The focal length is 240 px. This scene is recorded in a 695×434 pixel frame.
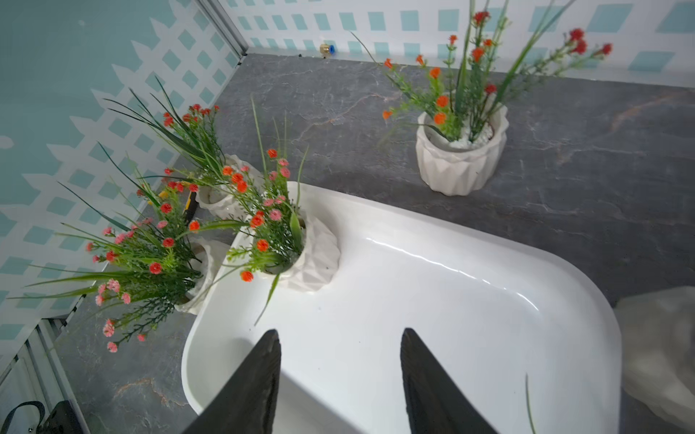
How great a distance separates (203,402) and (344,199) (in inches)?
9.57

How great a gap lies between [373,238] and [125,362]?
17.17 inches

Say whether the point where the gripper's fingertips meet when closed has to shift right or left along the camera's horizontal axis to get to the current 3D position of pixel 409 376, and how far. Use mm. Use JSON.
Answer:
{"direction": "right", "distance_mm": 23}

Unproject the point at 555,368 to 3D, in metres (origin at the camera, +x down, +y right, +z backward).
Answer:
(0.131, 0.190, -0.215)

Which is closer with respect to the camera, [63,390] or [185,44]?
[63,390]

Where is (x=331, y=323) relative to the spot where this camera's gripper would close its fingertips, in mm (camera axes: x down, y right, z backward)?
(78, -13, -199)

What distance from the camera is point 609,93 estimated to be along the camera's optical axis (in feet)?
0.940

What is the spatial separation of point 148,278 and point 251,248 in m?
0.127

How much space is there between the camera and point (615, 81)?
0.951ft

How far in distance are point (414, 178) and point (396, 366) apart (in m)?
0.213

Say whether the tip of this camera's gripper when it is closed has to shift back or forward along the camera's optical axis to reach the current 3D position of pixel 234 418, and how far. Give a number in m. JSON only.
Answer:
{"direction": "back", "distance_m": 0.036}

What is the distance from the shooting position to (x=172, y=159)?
600 mm

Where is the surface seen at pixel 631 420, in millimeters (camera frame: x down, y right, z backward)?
(156, 229, -193)

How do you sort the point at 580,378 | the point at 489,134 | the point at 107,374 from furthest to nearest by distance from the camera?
1. the point at 107,374
2. the point at 489,134
3. the point at 580,378

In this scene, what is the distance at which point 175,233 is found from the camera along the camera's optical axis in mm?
266

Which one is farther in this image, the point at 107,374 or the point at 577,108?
the point at 107,374

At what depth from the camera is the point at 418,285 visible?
10.90 inches

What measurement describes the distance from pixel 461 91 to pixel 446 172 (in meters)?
0.077

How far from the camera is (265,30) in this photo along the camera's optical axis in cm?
57.1

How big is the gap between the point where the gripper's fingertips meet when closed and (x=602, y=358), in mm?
190

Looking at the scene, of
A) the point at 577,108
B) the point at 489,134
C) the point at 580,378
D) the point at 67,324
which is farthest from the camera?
the point at 67,324

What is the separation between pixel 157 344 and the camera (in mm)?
376

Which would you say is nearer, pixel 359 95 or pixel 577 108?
pixel 577 108

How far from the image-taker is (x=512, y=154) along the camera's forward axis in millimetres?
297

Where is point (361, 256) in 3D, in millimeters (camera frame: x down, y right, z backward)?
(55, 25, -311)

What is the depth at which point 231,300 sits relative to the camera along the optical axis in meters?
0.313

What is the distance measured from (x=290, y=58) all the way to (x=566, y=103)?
19.52 inches
